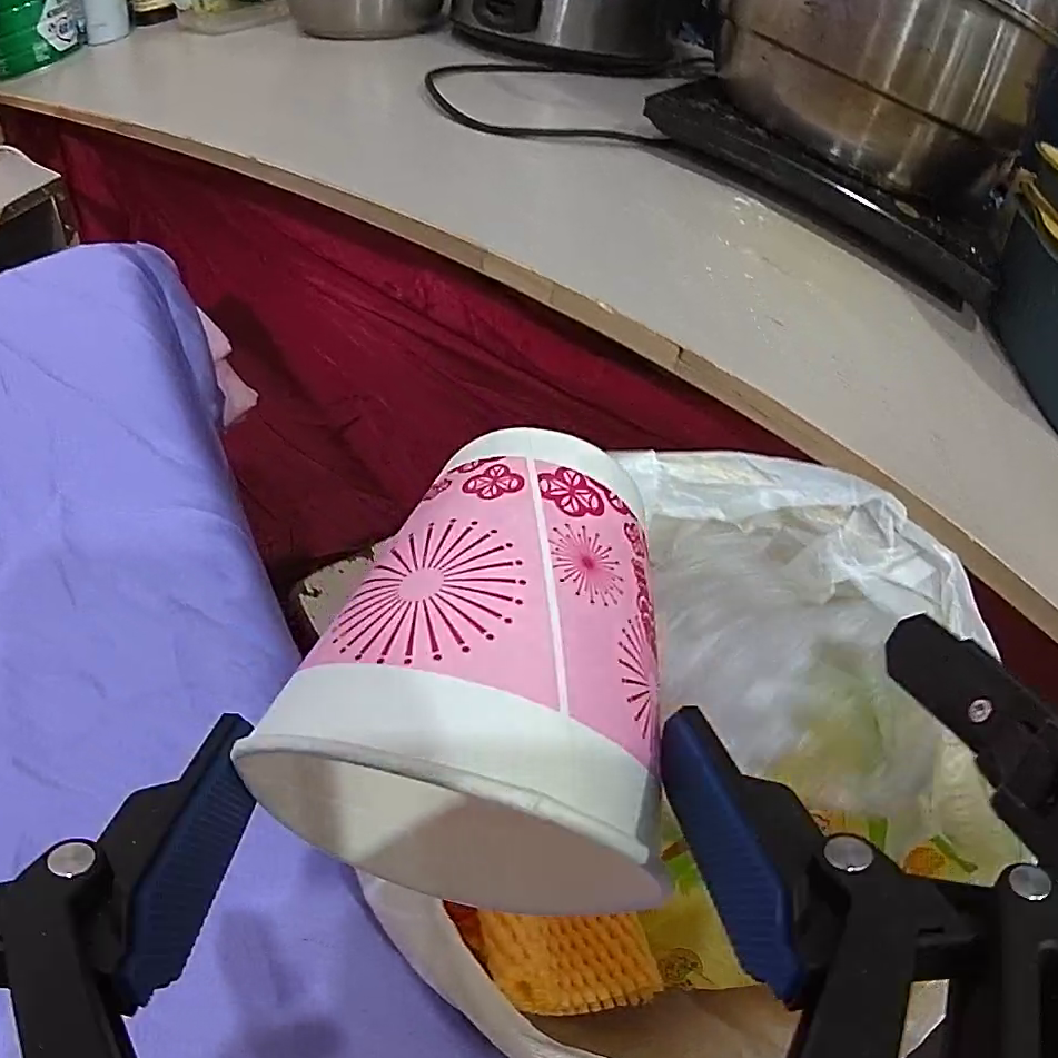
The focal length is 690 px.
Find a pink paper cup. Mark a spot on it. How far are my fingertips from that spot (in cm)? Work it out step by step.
Where the fingertips would meet: pixel (454, 713), depth ~ 13.1 cm
Pink paper cup: pixel (462, 739), depth ~ 8.9 cm
Forward = object depth - fingertip depth = 8.9 - 13.1 = -4.2 cm
Right of the fingertips ~ 0.1 cm
Down from the fingertips ~ -0.7 cm
Distance = sqrt(forward**2 + right**2 + down**2) = sqrt((-4.2)**2 + 0.1**2 + (-0.7)**2) = 4.3 cm
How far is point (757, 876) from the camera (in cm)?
7.2
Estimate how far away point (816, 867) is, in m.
0.068
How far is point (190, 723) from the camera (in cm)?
22.4
